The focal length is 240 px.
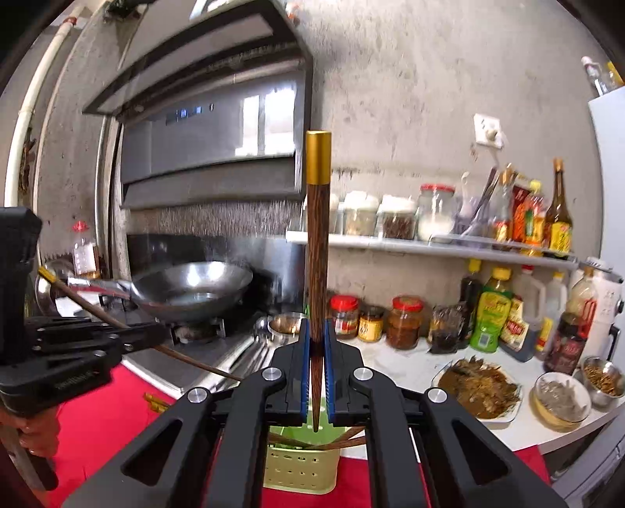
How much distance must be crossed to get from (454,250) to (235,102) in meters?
0.732

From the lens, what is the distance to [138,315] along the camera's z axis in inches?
25.80

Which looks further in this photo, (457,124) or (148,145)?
(148,145)

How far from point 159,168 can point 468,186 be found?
1.003 m

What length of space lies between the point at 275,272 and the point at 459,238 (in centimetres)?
53.0

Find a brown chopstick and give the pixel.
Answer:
(317, 266)

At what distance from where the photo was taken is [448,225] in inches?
19.04

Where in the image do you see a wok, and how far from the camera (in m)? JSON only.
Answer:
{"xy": [191, 289], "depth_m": 0.707}

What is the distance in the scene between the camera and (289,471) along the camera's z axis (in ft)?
0.678

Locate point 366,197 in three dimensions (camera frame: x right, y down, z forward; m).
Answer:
(0.114, -0.158, 0.517)

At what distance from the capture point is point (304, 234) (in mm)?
551

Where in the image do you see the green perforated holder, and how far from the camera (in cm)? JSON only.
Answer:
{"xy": [301, 465], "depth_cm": 19.8}

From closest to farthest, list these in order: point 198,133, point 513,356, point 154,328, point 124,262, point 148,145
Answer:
point 154,328 < point 513,356 < point 198,133 < point 148,145 < point 124,262

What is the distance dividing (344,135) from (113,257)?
53.24 inches

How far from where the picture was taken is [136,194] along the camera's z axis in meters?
0.813

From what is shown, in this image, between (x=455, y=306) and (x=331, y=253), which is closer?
(x=455, y=306)

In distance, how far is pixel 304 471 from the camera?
0.203m

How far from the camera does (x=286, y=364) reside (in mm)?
87

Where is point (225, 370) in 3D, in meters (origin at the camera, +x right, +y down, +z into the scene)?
(-0.206, 0.235, 0.489)

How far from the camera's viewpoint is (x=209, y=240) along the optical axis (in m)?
0.785
